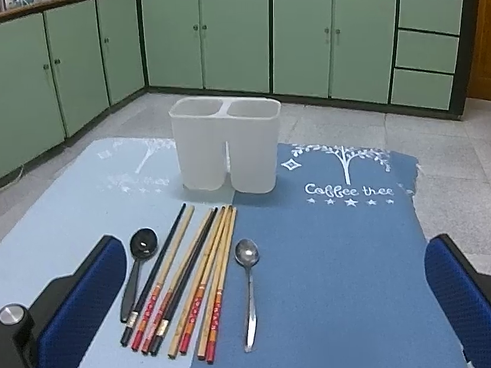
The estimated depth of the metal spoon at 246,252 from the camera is 16.0 in.
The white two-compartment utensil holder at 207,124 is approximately 5.6 in in width.
